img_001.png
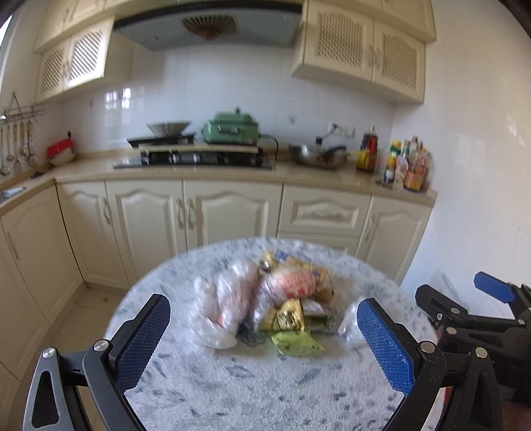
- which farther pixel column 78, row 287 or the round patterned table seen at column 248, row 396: Pixel column 78, row 287.
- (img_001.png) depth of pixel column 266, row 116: 1290 mm.
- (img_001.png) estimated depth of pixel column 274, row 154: 1225 mm.
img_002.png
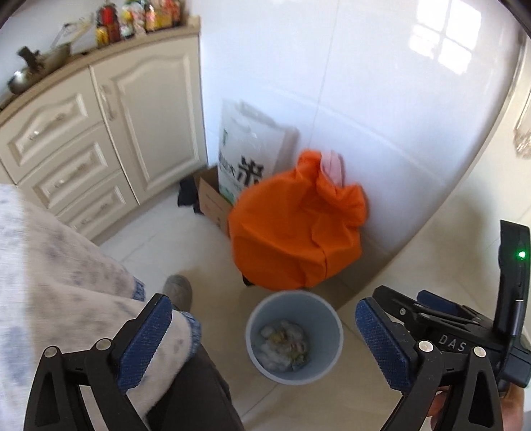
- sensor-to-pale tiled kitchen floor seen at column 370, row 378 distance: 602 mm.
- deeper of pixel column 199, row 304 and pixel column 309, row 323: Pixel column 199, row 304.
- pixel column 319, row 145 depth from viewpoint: 595 mm.
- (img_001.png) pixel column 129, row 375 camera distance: 58 mm.
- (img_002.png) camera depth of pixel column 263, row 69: 563 mm.
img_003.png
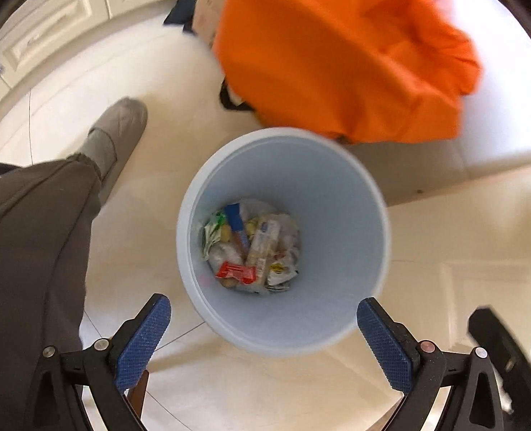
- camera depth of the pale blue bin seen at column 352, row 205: 175 mm.
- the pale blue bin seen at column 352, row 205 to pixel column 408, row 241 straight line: 178 mm.
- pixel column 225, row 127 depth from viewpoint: 266 mm.
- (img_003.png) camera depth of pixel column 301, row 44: 122 mm.
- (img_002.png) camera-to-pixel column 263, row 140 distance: 603 mm.
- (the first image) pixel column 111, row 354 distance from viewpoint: 56 mm.
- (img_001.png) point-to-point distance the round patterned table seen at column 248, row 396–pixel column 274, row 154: 1163 mm.
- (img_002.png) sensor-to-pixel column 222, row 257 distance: 892 mm.
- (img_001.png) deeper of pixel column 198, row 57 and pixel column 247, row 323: Pixel column 198, row 57.
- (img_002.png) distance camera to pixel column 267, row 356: 611 mm.
